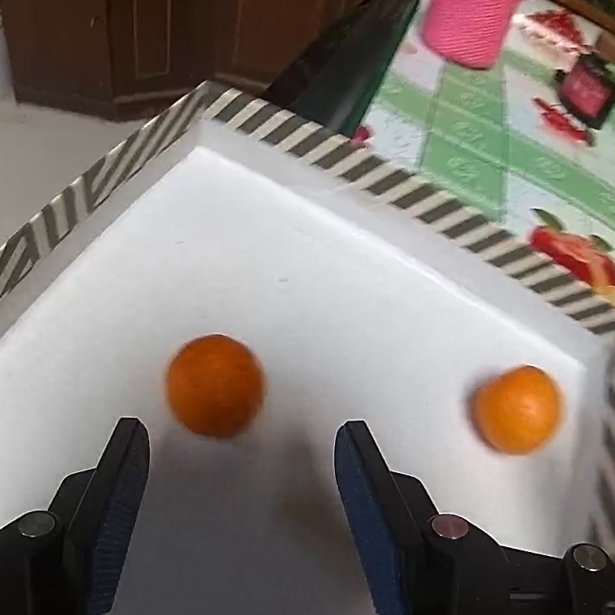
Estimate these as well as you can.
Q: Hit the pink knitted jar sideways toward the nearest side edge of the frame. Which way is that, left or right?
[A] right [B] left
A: A
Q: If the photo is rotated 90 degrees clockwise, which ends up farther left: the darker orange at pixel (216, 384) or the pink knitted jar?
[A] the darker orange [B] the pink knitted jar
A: A
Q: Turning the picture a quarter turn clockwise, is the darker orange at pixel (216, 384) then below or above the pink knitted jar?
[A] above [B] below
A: A
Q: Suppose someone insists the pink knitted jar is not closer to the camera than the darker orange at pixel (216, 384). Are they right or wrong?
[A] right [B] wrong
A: A
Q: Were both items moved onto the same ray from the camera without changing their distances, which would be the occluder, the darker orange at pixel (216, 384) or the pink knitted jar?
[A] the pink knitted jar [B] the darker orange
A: B
